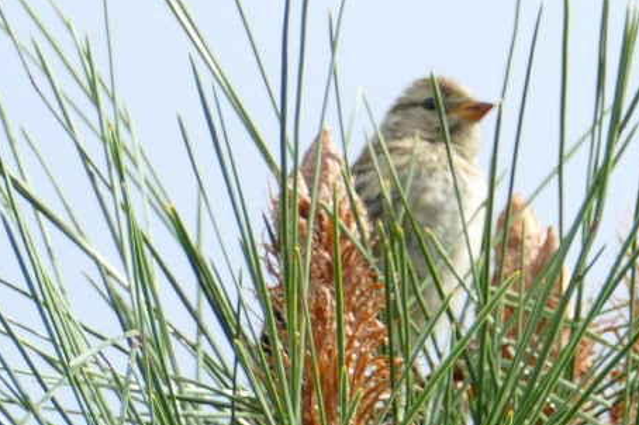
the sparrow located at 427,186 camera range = 762mm
